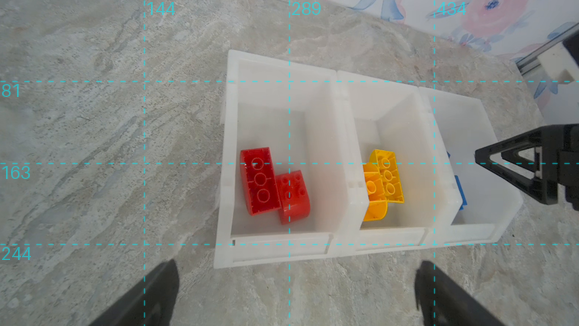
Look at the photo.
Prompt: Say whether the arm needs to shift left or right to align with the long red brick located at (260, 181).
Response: left

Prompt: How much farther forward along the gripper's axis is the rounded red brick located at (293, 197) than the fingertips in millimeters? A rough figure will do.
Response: 148 mm

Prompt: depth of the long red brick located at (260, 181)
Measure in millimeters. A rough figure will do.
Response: 267 mm

